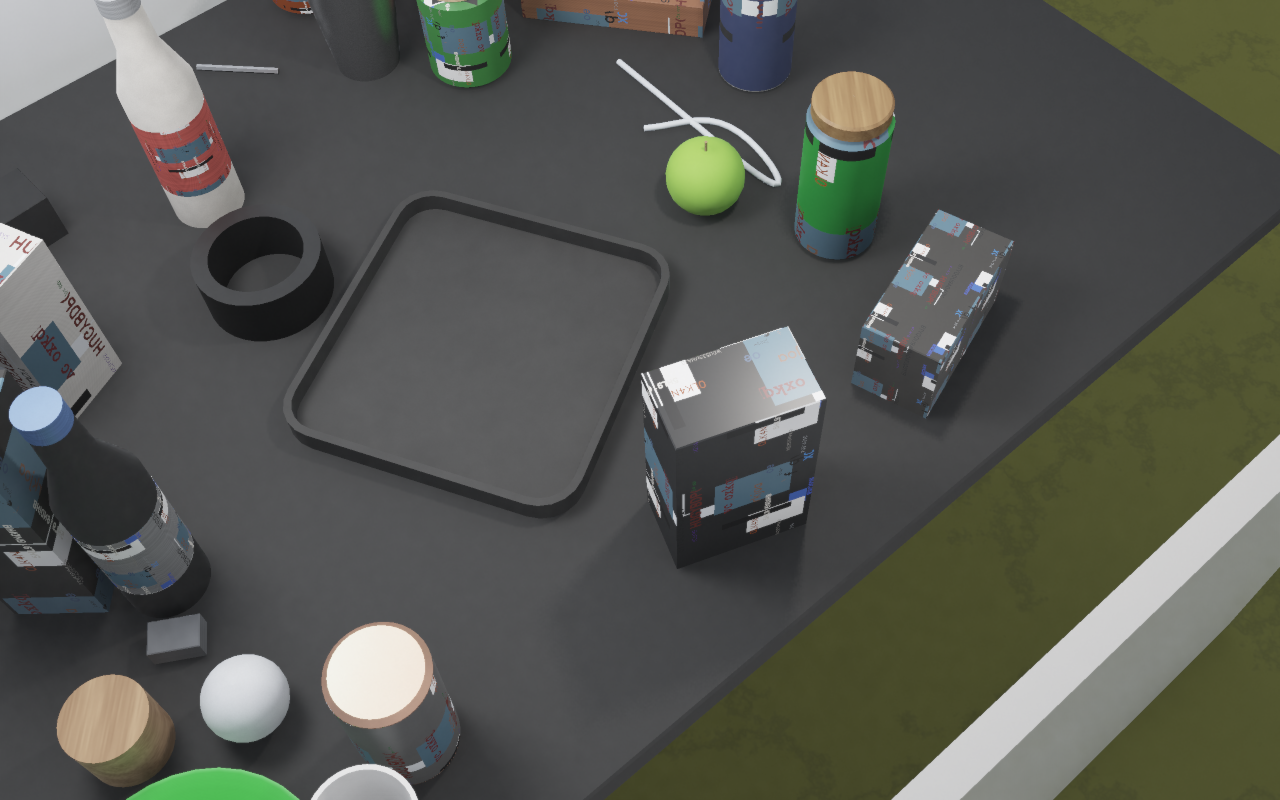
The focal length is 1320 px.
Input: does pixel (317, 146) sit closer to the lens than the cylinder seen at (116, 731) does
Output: no
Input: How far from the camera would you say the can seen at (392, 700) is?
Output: 0.769 m
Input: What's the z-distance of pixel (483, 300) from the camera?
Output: 1.071 m
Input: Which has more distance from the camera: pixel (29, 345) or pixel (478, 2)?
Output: pixel (478, 2)
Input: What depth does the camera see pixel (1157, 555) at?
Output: 0.658 m
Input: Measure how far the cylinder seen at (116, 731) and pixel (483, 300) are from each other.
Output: 0.426 m
